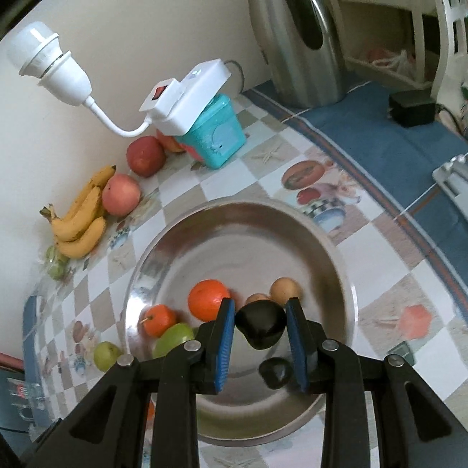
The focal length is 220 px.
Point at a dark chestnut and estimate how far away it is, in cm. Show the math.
Position in the image: (261, 324)
Endpoints: (248, 303), (278, 341)
Span in pixels = sqrt((278 - 248)^2 + (341 - 303)^2) = 48 px
True span: about 2.7 cm
Distance = focal length * true span / span in pixels = 220 * 2.7 / 48 = 12.4 cm
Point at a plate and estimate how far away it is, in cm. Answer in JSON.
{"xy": [252, 230], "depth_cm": 22.2}
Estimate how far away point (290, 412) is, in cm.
13.3
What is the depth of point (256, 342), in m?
0.113
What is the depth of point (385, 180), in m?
0.200
